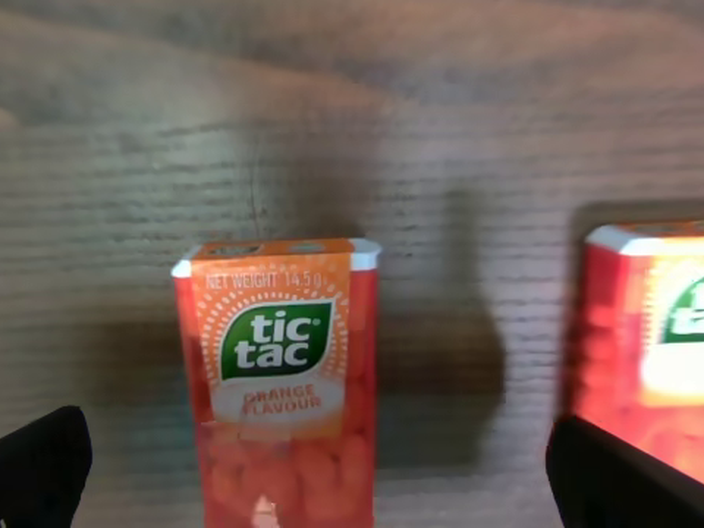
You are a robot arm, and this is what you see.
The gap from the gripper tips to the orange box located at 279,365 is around 0.7 inches.
